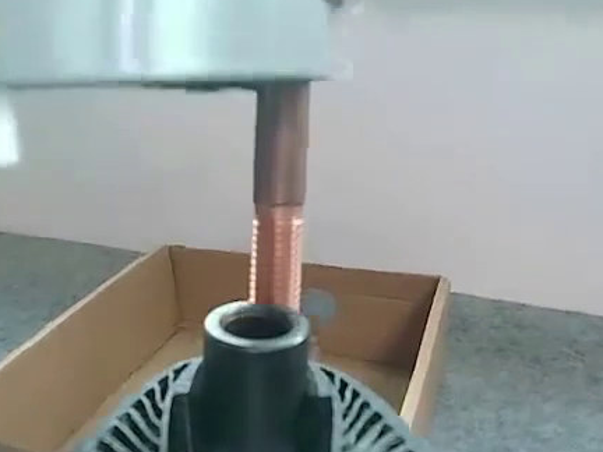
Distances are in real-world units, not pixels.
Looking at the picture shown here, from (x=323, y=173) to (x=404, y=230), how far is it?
0.073 meters

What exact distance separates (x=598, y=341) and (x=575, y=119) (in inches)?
5.57

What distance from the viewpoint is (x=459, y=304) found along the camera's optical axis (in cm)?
45.6

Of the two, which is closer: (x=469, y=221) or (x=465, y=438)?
(x=465, y=438)

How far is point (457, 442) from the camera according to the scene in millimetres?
325

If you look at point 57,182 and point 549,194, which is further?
point 57,182

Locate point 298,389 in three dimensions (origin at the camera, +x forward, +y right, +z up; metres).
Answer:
(0.109, -0.001, -0.028)

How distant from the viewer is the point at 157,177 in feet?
1.729

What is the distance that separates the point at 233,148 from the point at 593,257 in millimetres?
267

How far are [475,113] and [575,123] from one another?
6.0 centimetres

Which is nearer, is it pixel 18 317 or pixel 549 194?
pixel 549 194

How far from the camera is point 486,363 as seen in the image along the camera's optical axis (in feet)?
1.273

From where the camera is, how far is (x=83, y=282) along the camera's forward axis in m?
0.527

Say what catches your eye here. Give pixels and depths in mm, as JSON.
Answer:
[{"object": "black sleeve", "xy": [254, 398], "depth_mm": 105}, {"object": "pale wall", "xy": [570, 105], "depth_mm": 385}]

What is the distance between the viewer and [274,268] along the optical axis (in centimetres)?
11.8

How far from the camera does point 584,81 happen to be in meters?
0.376

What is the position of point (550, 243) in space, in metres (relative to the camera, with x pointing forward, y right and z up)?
(0.424, 0.167, -0.012)

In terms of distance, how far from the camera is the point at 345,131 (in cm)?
45.0
